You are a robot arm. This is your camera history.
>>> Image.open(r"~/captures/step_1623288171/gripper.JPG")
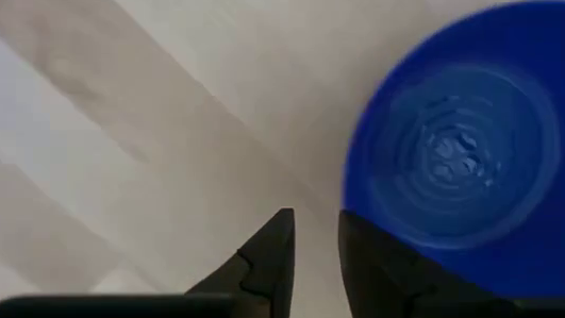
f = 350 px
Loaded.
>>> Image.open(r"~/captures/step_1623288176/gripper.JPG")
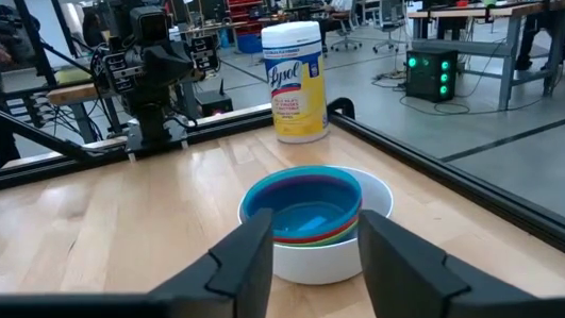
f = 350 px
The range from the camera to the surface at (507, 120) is 2639 millimeters.
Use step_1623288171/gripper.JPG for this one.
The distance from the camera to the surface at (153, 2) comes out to 146 millimeters.
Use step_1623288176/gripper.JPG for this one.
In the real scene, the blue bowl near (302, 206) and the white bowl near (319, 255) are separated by 100 millimeters, point to point.
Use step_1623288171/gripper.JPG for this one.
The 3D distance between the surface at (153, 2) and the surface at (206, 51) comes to 29 millimeters.
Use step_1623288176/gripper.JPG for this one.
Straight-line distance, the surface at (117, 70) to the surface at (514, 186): 1983 millimeters.
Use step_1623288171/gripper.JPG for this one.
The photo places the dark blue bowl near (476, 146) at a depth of 158 millimeters.
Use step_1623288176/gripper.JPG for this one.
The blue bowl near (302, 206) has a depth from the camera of 391 millimeters.
